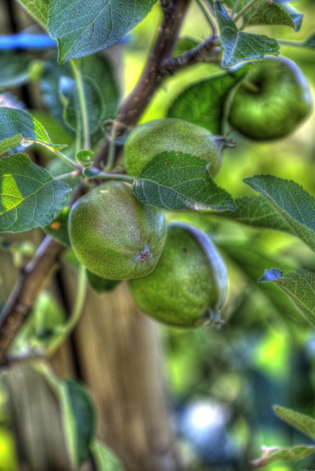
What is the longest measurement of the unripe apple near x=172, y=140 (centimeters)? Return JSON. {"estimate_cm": 4.8}
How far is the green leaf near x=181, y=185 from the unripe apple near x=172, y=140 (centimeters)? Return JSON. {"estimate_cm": 2.8}
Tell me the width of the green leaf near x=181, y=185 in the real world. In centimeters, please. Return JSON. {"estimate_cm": 2.4}
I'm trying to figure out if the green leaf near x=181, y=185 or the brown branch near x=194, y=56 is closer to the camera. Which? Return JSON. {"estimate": "green leaf"}
